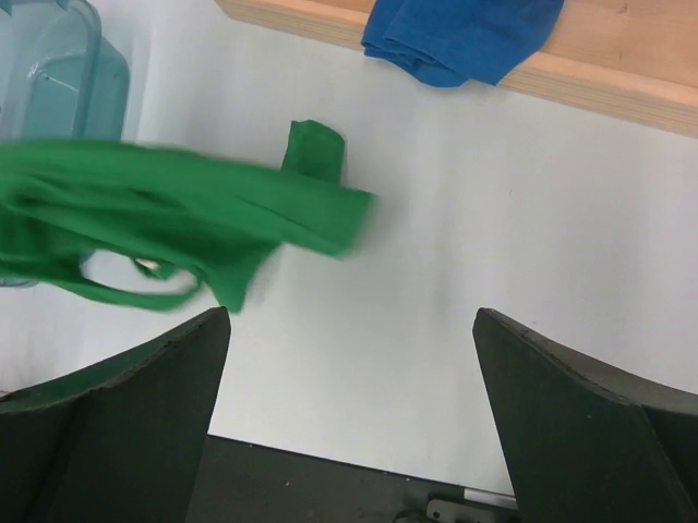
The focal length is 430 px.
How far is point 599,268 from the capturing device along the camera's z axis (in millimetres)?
394

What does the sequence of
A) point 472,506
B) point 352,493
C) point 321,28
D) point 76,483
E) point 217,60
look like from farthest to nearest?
point 217,60 → point 321,28 → point 352,493 → point 472,506 → point 76,483

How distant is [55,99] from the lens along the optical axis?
24.38 inches

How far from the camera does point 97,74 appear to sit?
1.668 ft

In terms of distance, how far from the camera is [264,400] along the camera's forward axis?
0.476m

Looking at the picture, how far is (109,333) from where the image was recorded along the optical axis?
547 mm

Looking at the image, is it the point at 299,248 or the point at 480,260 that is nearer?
the point at 480,260

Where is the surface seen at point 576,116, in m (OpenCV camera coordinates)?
(0.217, -0.145, 0.413)

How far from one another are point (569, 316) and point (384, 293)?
179mm

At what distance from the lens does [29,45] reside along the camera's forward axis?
0.595 m

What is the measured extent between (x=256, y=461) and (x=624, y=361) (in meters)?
0.386

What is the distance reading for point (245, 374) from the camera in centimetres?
48.5

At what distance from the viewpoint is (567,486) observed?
85 mm

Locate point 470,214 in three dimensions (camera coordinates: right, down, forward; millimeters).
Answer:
(118, -51, 432)

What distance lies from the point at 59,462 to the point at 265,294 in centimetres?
42.7

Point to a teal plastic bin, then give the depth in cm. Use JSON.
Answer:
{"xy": [55, 55], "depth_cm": 60.8}

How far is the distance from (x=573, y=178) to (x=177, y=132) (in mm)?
468

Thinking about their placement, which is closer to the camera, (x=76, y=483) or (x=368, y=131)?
(x=76, y=483)
